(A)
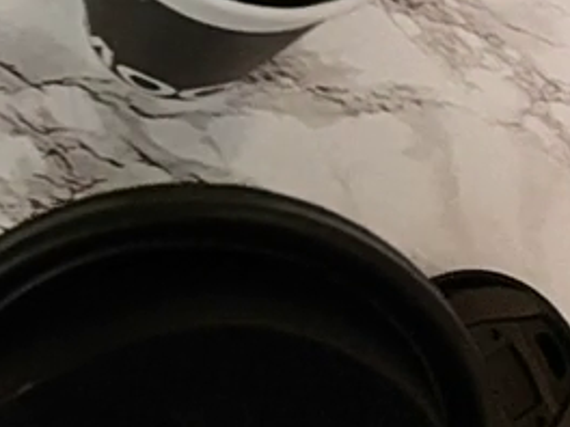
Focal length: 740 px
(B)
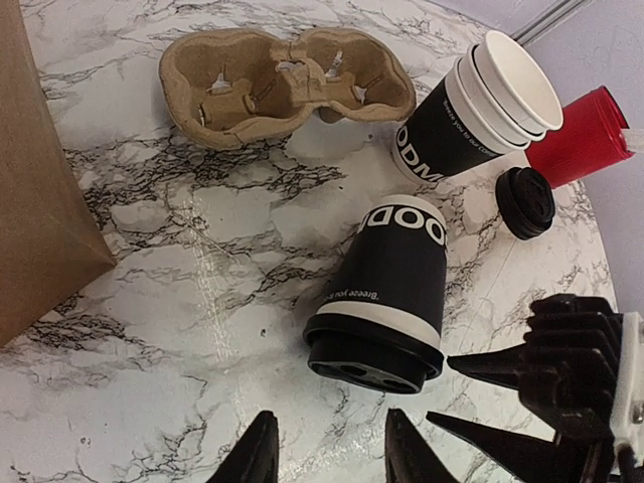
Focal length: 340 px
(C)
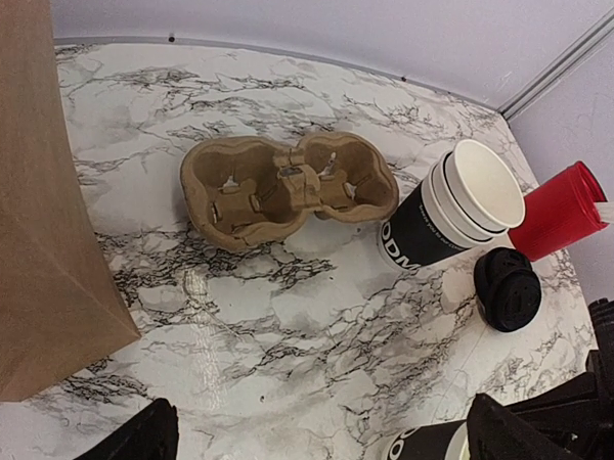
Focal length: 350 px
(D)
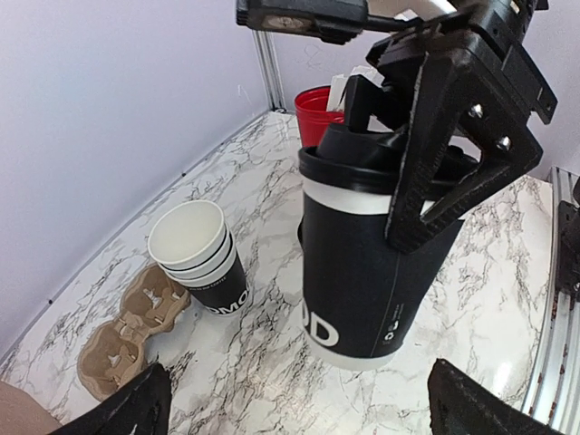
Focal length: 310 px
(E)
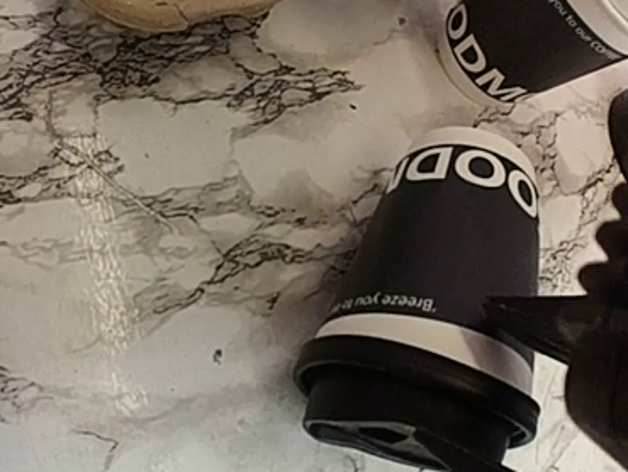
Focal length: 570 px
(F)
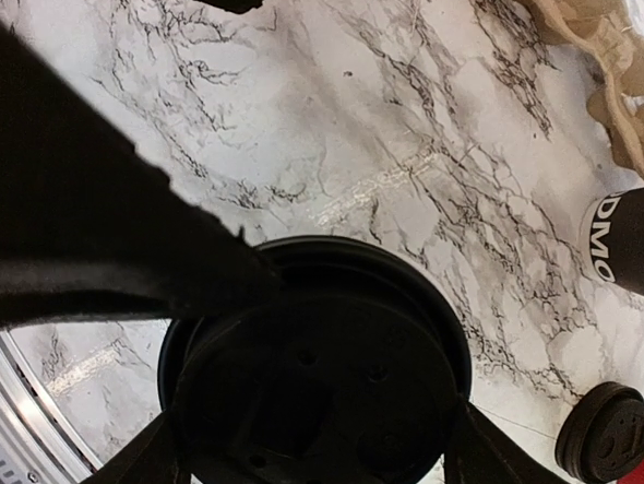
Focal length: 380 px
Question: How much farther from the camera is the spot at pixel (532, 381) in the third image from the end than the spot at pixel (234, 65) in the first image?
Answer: 47 millimeters

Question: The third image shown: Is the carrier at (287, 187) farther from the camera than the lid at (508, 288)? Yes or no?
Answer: no

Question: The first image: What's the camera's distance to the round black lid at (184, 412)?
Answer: 80 millimeters

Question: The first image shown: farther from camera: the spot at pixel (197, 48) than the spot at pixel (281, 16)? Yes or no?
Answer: yes

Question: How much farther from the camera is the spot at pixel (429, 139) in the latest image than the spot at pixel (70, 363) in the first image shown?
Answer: 134 millimeters

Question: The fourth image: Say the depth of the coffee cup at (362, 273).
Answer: 129 millimeters

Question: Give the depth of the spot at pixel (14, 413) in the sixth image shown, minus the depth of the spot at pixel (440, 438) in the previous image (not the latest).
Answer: 44 millimeters

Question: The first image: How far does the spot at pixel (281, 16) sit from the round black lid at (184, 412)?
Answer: 96 millimeters

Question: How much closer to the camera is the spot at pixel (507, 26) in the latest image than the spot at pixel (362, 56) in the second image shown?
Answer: 83 millimeters

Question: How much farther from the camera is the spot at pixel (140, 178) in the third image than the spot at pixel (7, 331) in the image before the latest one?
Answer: 116 millimeters

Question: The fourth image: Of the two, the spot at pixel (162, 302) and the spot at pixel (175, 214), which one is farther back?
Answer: the spot at pixel (162, 302)

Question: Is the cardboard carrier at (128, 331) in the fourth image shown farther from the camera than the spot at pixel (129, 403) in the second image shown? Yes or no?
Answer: yes

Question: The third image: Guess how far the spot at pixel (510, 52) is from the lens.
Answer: 558 millimeters

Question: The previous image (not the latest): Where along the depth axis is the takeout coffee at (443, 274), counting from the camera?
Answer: 181 millimeters

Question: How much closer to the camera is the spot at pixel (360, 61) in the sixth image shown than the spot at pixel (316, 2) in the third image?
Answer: 221 millimeters

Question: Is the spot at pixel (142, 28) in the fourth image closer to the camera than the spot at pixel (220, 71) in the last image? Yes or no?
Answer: no

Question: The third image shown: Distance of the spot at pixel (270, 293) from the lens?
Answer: 300 millimeters

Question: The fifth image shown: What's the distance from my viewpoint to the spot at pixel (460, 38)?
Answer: 278 millimeters

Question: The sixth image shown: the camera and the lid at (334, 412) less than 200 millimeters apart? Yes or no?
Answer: yes

